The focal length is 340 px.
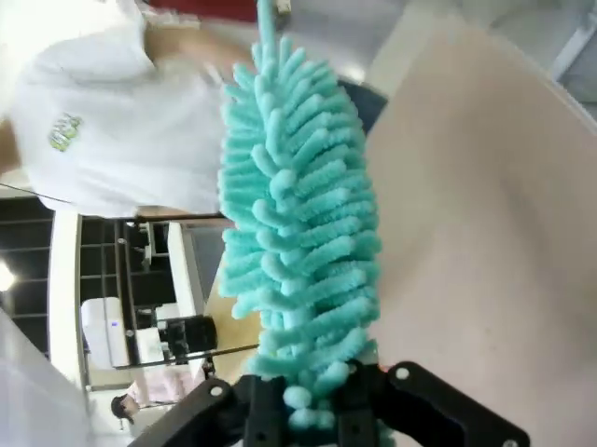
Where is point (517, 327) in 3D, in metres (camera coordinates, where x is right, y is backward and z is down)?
(0.221, -0.280, 0.098)

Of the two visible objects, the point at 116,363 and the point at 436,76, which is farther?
the point at 116,363

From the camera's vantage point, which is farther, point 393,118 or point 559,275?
point 393,118

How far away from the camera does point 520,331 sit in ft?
0.907

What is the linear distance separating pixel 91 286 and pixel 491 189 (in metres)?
6.392

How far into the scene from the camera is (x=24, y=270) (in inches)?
181.04

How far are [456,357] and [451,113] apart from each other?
0.936 feet

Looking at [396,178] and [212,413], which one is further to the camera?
[396,178]

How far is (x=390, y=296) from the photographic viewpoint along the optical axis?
0.449m

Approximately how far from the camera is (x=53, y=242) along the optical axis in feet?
16.726

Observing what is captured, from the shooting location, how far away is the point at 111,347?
0.459 meters

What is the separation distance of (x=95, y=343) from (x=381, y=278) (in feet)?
1.489

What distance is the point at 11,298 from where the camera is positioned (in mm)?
4267

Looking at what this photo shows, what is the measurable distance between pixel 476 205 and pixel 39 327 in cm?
635.2

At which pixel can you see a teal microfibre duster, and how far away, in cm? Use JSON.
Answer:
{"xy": [298, 224], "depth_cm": 11.7}

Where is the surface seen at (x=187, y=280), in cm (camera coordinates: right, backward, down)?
(-67.7, -195.5, 30.8)

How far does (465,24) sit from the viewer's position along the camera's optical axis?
30.2 centimetres

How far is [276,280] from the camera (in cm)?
11.2
